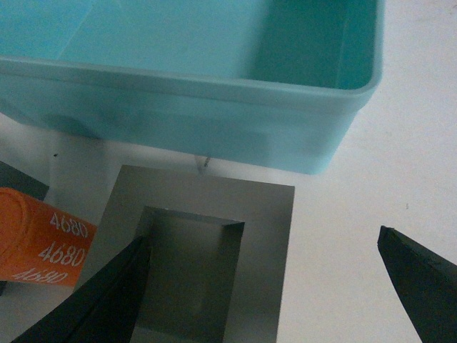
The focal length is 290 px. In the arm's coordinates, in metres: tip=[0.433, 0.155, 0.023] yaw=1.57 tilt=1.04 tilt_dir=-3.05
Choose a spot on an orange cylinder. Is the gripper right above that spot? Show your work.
Orange cylinder: pixel (45, 242)
Spot straight below the gripper: (255, 253)
Offset right in the picture: about -0.118 m
Offset up in the picture: about 0.014 m
Picture right, in the arm's axes = (cos(yaw), sin(yaw)) = (cos(1.57), sin(1.57)) = (0.001, 1.000)
Picture up, in the arm's axes = (-sin(yaw), cos(yaw)) = (-1.000, 0.001)
Move = offset right * picture right + offset up * picture up = -0.118 * (0.001, 1.000) + 0.014 * (-1.000, 0.001) = (-0.014, -0.118) m
New position = tip + move = (0.433, 0.155) + (-0.014, -0.118) = (0.419, 0.037) m
Distance to move = sqrt((-0.014)^2 + (-0.118)^2) = 0.119 m
Lined up (within 0.02 m)? 0.119 >= 0.02, so no
